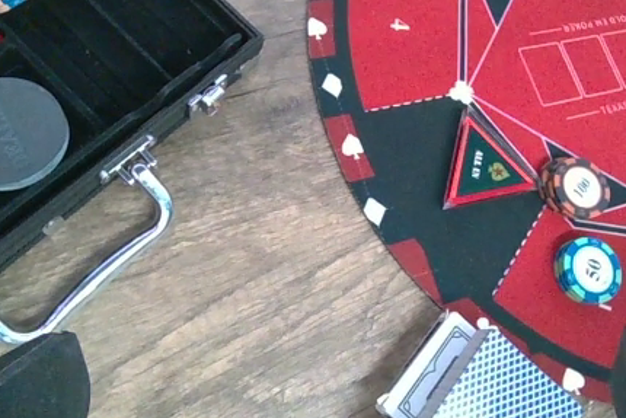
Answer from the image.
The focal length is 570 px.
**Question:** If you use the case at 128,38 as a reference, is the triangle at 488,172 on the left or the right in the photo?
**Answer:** Right

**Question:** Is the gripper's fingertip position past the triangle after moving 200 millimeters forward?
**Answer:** No

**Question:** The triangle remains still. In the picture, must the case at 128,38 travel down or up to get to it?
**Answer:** Down

